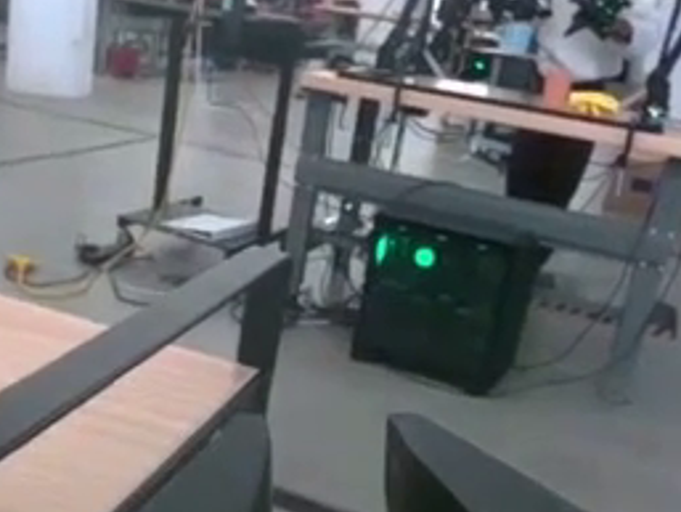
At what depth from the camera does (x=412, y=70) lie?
128.09 inches

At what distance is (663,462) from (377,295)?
0.997 meters

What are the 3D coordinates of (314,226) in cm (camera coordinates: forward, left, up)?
(326.7, 11.1, 10.6)

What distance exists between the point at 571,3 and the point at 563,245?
1.088 meters

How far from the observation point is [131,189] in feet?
14.623

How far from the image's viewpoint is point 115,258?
11.338ft

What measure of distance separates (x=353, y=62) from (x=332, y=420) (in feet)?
4.864

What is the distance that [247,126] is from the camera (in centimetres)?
486.8

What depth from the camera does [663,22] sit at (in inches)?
126.83

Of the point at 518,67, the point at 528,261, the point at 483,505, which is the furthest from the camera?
the point at 518,67

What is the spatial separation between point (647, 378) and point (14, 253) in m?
2.459

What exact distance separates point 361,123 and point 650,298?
118.7 centimetres

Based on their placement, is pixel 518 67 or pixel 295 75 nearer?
pixel 518 67

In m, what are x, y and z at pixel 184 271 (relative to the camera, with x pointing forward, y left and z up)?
(3.446, 0.642, -0.067)

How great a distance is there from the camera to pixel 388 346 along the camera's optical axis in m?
2.915

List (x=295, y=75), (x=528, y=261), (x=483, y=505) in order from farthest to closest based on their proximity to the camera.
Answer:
(x=295, y=75)
(x=528, y=261)
(x=483, y=505)

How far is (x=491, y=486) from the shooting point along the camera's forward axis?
0.084m

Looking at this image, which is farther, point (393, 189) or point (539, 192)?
point (539, 192)

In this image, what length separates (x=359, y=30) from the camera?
3834mm

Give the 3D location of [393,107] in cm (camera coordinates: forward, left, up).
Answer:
(297.3, -16.7, 49.7)

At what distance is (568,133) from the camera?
108.67 inches

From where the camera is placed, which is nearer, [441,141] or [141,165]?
[441,141]

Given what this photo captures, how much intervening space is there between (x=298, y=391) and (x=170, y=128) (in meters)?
1.593
